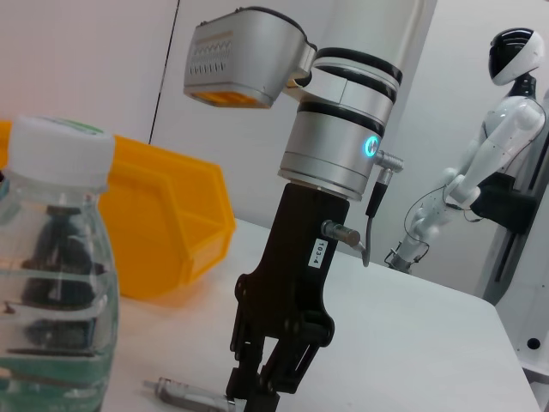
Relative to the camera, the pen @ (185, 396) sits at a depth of 0.34 meters.
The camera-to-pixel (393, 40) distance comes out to 0.30 meters.
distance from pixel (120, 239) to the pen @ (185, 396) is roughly 0.17 meters
